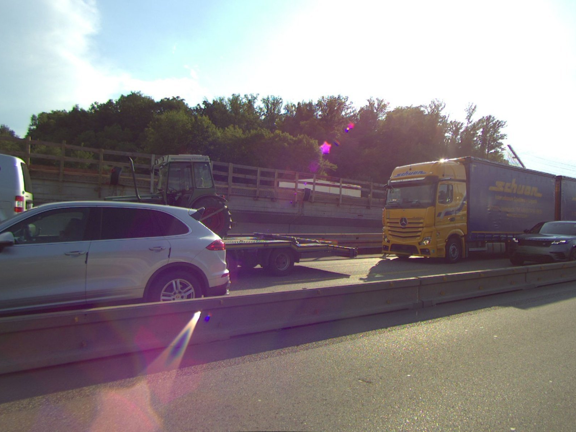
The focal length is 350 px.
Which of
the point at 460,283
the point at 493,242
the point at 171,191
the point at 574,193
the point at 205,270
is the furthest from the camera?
the point at 574,193

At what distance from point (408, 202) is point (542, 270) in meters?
5.09

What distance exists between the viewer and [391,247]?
47.3 feet

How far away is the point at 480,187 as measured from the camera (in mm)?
14875

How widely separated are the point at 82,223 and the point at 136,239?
2.84 feet

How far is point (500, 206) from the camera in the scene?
15870 mm

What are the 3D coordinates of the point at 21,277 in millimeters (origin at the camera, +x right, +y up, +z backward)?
(-3112, -685, -4019)

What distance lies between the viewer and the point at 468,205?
1441 cm

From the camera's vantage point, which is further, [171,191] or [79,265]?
[171,191]

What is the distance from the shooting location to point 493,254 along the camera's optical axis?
1634cm

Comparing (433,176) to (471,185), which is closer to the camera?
(433,176)

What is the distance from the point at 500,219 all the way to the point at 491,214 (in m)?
0.88

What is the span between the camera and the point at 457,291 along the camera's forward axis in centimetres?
703

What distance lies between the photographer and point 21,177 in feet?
21.9

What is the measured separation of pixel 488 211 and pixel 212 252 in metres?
13.9

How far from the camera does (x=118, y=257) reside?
460 centimetres

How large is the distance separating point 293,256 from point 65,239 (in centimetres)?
623

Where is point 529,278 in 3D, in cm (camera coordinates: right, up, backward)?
(586, -147, -884)

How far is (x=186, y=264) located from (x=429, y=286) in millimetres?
4390

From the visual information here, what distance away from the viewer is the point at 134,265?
470 centimetres

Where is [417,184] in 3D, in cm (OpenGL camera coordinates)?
(564, 131, -1581)

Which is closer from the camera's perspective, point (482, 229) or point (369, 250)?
point (482, 229)

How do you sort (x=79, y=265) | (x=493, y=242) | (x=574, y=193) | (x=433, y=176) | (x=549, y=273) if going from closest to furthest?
1. (x=79, y=265)
2. (x=549, y=273)
3. (x=433, y=176)
4. (x=493, y=242)
5. (x=574, y=193)
